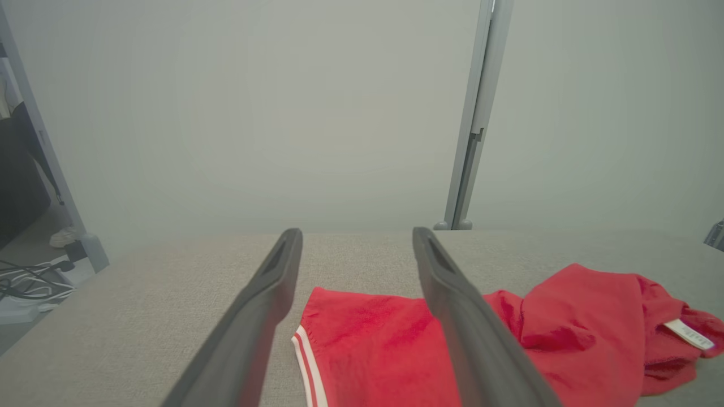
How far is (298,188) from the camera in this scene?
0.727 meters

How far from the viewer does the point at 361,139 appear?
69.2 centimetres

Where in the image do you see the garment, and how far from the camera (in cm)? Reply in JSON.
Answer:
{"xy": [566, 328], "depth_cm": 21.9}

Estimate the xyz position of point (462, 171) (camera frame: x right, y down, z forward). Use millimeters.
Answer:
(275, -124, 764)

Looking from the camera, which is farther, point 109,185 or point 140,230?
point 140,230

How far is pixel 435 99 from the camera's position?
66.8cm

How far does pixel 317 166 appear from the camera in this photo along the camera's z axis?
0.707 meters

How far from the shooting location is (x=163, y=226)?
72.6 centimetres

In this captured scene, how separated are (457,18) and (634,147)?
2.088ft

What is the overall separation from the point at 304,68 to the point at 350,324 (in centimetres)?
56.6

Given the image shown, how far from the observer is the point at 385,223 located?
2.620ft

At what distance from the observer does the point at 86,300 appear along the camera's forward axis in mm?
326

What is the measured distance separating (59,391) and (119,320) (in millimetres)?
83

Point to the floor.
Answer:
(47, 228)

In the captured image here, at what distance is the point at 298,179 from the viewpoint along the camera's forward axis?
28.20 inches

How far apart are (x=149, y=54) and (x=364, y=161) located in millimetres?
517

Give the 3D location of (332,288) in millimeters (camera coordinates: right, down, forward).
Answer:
(-37, 88, 341)

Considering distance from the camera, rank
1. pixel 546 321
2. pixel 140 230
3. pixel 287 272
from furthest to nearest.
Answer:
pixel 140 230 → pixel 546 321 → pixel 287 272

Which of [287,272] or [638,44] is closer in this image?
[287,272]
